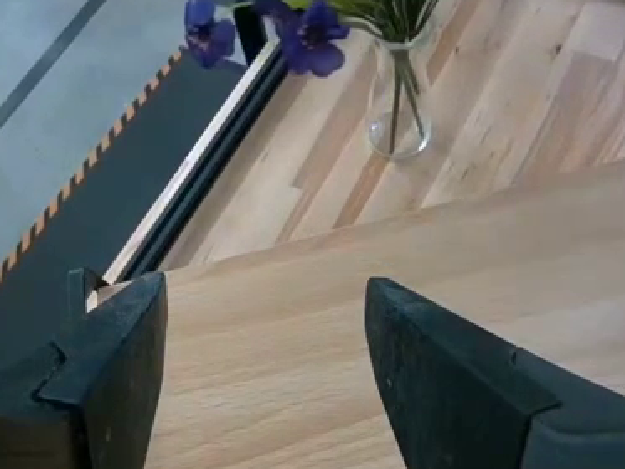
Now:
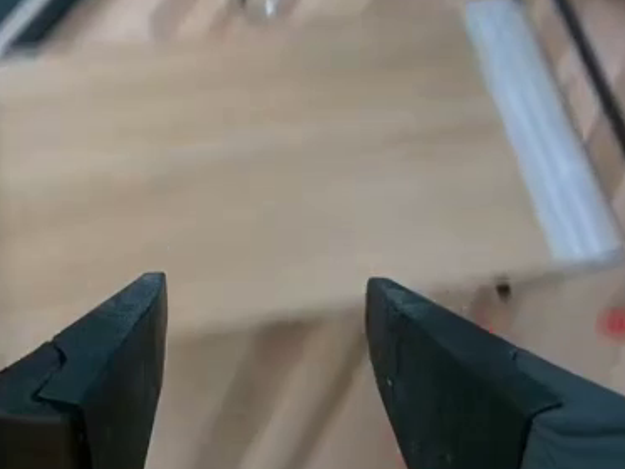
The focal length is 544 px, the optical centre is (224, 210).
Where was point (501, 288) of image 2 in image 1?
out of view
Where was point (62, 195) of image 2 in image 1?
[218, 437]
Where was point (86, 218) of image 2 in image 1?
[245, 467]
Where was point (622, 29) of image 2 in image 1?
out of view
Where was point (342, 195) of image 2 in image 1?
hidden
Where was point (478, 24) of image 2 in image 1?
out of view
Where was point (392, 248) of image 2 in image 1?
out of view
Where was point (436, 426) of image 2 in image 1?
on the gripper
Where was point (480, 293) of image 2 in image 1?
out of view
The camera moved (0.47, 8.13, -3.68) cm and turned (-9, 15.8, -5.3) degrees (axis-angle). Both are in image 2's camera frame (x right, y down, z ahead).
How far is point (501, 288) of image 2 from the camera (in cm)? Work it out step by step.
In image 1: out of view, so can't triangulate
Depth ≈ 47.9 cm
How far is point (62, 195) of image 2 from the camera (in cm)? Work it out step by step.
In image 1: (218, 437)
Lens distortion: small
Without the rotation = (218, 437) rotated by (9, -15.8, 5.3) degrees = (50, 341)
Disparity in y = 341 - 195 = 146 px
Pixels from centre = 341 - 210 = 131 px
Depth = (focal length × move down - pixels from centre × move ahead) / disparity = (544 × 8.13 - 131 × (-3.68)) / 146 = (4422.72 - (-482.08)) / 146 = 4904.8 / 146 = 33.6 cm
